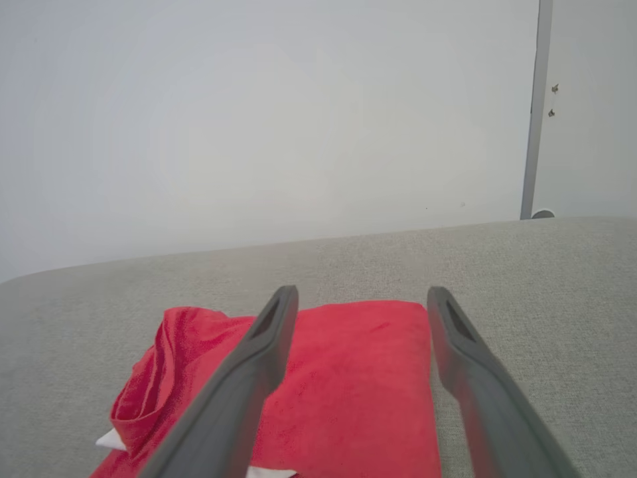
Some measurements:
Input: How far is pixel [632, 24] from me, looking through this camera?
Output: Its depth is about 40.4 centimetres.
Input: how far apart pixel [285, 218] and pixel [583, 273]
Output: Close to 50.9 centimetres.
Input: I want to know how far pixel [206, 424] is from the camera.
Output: About 6.3 centimetres.
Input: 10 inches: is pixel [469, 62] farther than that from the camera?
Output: yes
